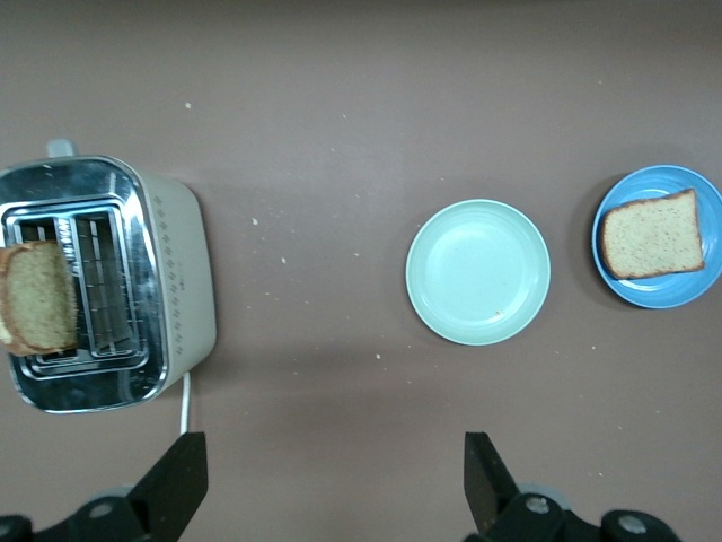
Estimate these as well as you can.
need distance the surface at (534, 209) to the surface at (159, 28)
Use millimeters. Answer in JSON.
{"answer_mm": 563}
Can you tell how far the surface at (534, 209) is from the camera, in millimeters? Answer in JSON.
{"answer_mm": 614}
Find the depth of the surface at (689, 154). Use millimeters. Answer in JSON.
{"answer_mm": 616}
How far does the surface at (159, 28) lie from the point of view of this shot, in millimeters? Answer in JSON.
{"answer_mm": 575}
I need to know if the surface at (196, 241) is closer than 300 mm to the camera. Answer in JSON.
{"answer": false}
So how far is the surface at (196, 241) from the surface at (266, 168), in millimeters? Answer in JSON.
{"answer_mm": 137}
